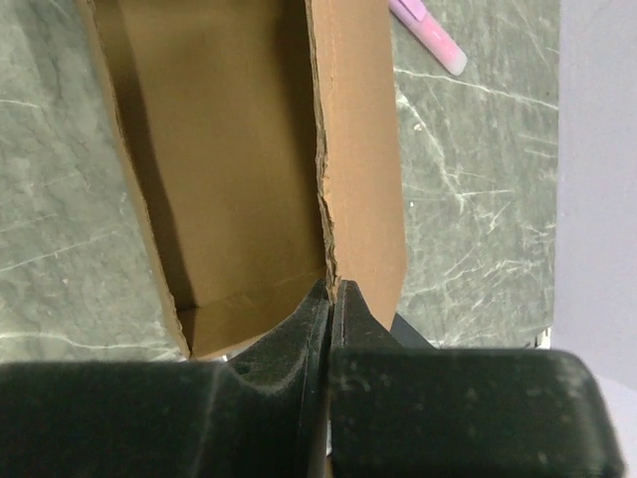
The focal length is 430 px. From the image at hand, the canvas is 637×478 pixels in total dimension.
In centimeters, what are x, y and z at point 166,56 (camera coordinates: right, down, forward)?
(-10.0, -12.1, 29.4)

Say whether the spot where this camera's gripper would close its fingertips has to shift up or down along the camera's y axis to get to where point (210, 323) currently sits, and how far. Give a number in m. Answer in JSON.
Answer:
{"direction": "down", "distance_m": 0.043}

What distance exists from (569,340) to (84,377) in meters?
0.73

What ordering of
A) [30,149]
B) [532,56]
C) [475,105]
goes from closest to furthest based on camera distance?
[30,149]
[475,105]
[532,56]

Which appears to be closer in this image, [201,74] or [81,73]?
[81,73]

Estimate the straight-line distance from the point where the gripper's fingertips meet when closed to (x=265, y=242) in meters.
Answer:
0.21

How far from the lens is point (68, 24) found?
0.872 feet

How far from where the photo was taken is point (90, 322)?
305mm

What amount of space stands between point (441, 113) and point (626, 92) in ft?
0.79

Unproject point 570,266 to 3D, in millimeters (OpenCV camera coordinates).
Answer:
(366, 40, 596)

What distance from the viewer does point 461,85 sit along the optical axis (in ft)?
1.45

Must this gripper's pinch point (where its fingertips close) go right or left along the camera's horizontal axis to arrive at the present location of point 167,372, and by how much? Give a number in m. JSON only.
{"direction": "left", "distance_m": 0.018}

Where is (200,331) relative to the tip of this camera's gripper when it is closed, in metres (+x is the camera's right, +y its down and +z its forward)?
(-0.090, 0.048, 0.166)

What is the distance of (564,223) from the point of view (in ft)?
1.92

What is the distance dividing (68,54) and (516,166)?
46.5 cm

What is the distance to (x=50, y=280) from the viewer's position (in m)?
0.29

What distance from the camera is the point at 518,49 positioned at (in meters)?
0.48

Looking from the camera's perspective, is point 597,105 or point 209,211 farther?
point 597,105

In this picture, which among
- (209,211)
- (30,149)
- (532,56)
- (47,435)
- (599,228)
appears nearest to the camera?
(47,435)

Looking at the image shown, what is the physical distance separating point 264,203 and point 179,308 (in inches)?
4.01

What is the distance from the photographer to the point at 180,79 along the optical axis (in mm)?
301

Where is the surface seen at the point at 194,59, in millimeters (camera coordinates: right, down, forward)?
(-84, -123, 302)

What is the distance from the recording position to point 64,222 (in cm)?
28.5

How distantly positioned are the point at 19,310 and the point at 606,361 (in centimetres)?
68.8

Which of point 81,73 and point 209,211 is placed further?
point 209,211

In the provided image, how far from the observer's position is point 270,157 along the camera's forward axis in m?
0.34

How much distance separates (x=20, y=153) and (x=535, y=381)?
30.9 cm
